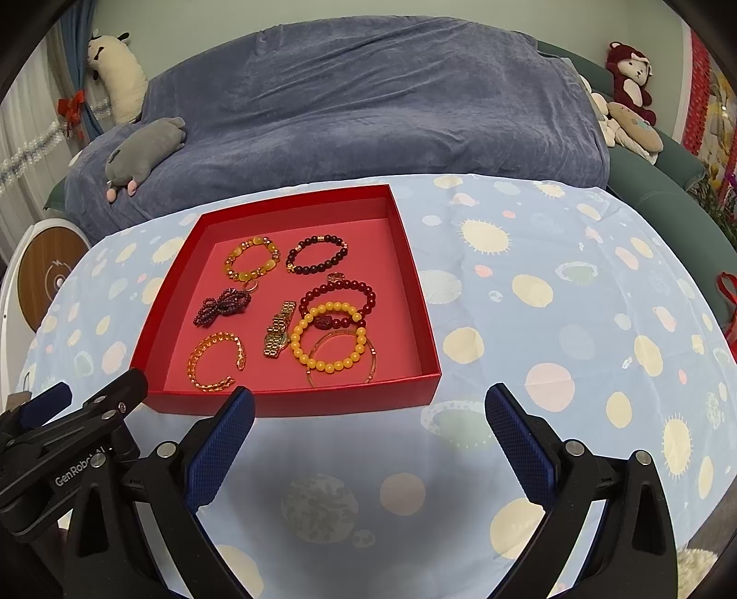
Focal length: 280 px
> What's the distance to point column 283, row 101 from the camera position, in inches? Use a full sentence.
The estimated depth of point column 283, row 101 from the camera is 35.6 in.
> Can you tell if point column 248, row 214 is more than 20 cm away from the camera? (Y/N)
Y
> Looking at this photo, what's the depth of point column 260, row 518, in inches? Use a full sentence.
Measured from the camera, point column 260, row 518 is 5.8 in away.
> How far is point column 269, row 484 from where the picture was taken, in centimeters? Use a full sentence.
Point column 269, row 484 lies at roughly 16.3 cm from the camera.
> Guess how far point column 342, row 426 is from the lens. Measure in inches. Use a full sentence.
In this image, the depth of point column 342, row 426 is roughly 7.5 in.
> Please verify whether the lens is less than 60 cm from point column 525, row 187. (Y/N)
Y
